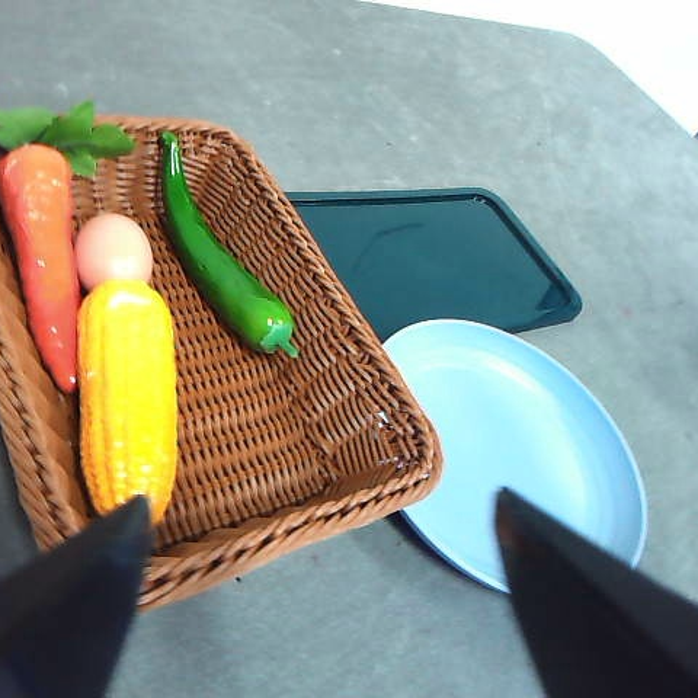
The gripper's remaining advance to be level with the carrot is 0.238 m.
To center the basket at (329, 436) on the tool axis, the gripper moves 0.002 m right and 0.109 m down.
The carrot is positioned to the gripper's left.
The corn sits 0.204 m from the gripper's fingertips.
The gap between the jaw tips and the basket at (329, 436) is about 0.257 m.
